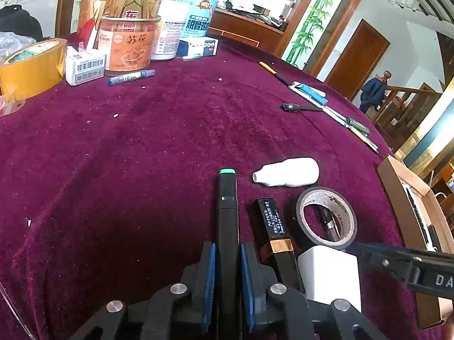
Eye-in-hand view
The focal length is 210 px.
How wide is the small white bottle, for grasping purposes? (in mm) A grasp on the small white bottle requires a jaw opening of about 23 mm.
